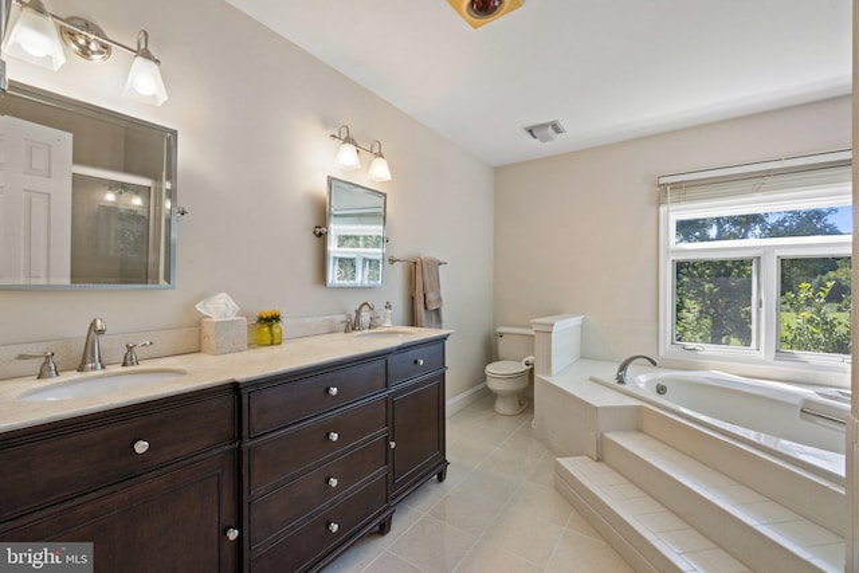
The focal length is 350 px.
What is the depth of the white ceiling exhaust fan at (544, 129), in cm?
276.4
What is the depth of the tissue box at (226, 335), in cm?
139.6
